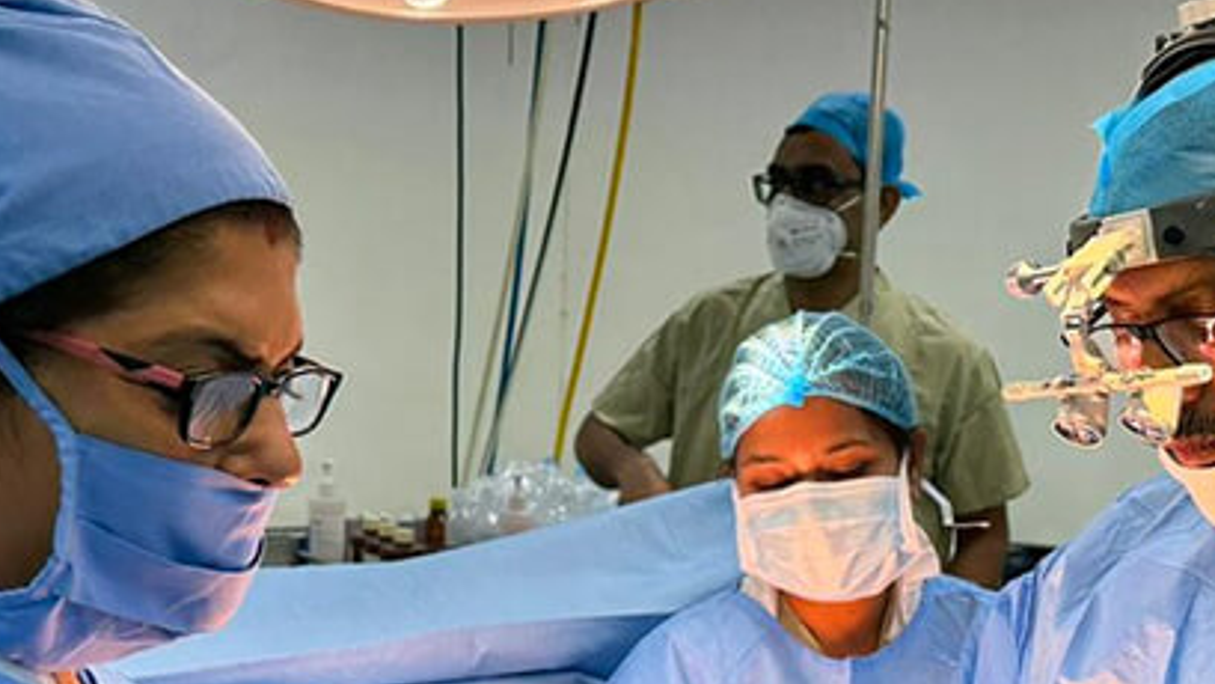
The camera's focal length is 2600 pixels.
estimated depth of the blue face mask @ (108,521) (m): 1.08
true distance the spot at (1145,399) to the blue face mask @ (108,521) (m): 0.52
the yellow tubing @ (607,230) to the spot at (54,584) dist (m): 2.27
